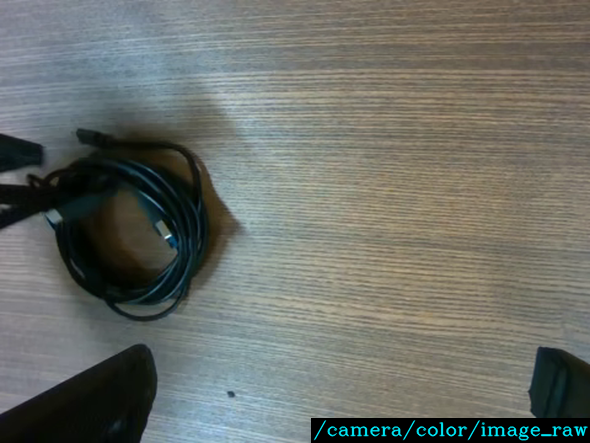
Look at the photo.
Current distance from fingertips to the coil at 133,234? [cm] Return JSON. {"estimate_cm": 22.9}
